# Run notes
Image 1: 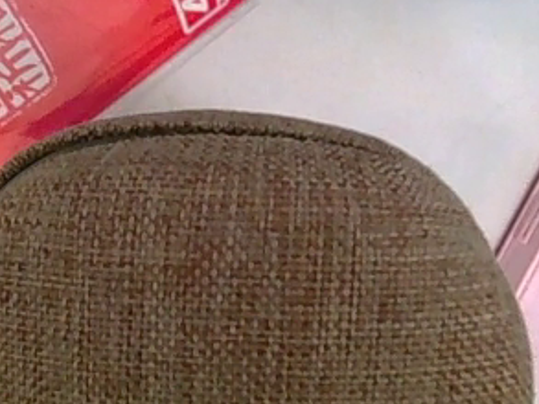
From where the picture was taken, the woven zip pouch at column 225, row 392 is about 0.06 m away.
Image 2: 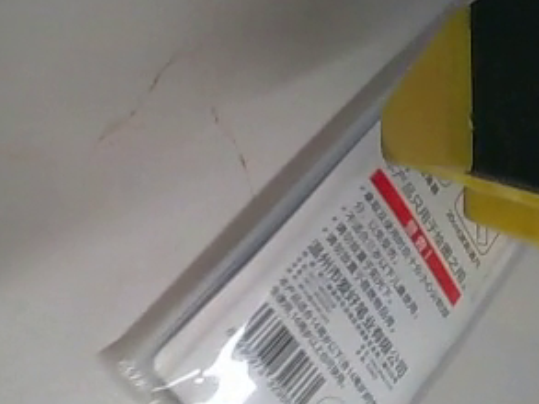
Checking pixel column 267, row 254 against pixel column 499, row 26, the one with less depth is pixel column 499, row 26.
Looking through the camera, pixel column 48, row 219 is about 0.18 m away.
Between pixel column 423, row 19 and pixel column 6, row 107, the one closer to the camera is pixel column 6, row 107.
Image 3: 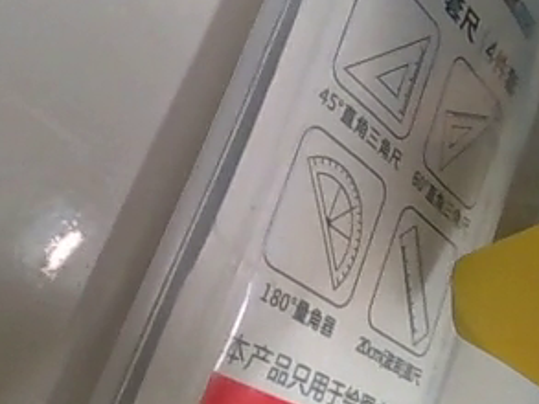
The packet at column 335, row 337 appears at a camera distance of 0.13 m.
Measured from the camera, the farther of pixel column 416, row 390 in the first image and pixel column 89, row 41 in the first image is pixel column 89, row 41 in the first image.
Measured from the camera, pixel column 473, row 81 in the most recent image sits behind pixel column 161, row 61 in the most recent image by 0.05 m.
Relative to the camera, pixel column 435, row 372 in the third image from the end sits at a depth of 0.06 m.
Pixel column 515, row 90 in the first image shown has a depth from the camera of 0.41 m.
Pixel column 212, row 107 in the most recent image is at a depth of 0.11 m.
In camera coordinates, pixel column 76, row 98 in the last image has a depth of 0.09 m.
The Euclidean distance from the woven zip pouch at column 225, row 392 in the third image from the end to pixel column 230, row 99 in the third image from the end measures 0.22 m.
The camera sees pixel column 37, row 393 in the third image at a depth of 0.09 m.
